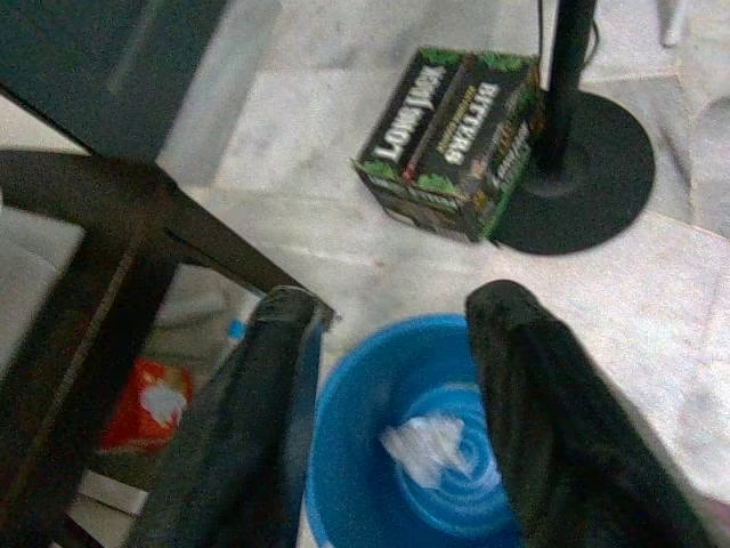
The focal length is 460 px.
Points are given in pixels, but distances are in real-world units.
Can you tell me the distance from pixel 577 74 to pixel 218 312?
643 mm

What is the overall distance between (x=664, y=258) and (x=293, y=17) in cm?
83.5

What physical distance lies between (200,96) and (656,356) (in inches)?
37.45

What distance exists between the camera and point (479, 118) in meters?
0.60

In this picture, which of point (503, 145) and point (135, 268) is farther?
point (503, 145)

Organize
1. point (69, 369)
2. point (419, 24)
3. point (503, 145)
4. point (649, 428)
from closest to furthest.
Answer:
point (649, 428), point (69, 369), point (503, 145), point (419, 24)

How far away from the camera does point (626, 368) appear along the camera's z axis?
1.968 ft

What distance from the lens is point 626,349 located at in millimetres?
606

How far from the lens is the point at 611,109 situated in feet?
2.28

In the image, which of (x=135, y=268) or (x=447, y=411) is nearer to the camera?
(x=135, y=268)

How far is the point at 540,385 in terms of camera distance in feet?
0.22

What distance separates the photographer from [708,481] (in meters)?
0.54

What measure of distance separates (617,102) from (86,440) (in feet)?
2.64

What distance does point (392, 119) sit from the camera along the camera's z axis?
66.0cm

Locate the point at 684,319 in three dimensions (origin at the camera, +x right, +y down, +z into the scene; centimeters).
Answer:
(41.4, 6.3, 59.9)

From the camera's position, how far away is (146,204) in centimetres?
36.1

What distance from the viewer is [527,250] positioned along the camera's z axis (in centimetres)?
67.5

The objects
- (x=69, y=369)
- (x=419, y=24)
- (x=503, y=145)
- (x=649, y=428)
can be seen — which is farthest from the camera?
(x=419, y=24)

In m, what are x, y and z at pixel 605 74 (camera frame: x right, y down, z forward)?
(0.383, -0.310, 0.736)

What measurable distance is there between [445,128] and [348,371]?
0.35 meters

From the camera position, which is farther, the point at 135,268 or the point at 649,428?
the point at 135,268

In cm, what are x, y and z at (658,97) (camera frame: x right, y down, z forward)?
(44.6, -26.1, 70.1)

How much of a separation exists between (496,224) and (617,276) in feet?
0.59
